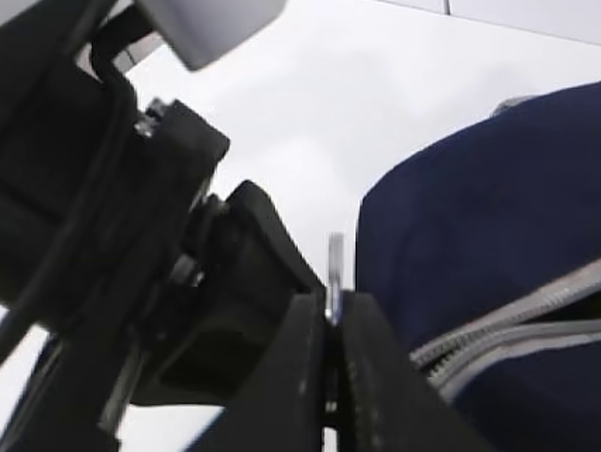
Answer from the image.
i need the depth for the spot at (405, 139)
Roughly 563 millimeters.

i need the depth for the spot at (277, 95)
Roughly 658 millimeters.

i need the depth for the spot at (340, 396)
Roughly 105 millimeters.

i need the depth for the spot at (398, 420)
Roughly 80 millimeters.

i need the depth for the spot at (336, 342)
Roughly 104 millimeters.

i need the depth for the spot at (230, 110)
Roughly 664 millimeters.

